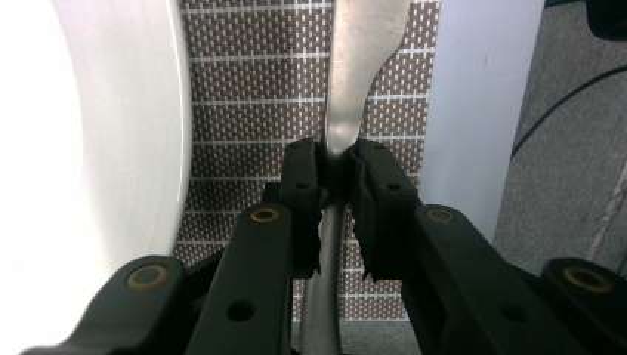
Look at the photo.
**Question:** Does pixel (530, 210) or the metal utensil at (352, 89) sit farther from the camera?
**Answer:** pixel (530, 210)

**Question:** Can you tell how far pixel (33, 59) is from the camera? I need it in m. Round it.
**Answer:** ~0.09 metres

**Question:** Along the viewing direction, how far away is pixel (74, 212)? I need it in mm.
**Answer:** ~99 millimetres

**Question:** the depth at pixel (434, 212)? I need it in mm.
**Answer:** ~75 millimetres

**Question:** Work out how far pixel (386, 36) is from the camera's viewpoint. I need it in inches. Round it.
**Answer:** ~4 inches

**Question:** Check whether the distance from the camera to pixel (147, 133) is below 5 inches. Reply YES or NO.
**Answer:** YES

